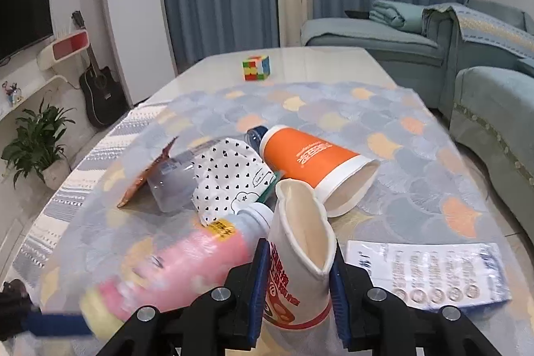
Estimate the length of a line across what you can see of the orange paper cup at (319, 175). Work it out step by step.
Real span ≈ 12.2 cm
Endpoints: (260, 152), (365, 193)
Span in pixels = √((365 − 260)² + (193 − 152)²) = 113 px
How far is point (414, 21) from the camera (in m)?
1.066
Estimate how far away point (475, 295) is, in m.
0.130
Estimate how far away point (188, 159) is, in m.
0.249
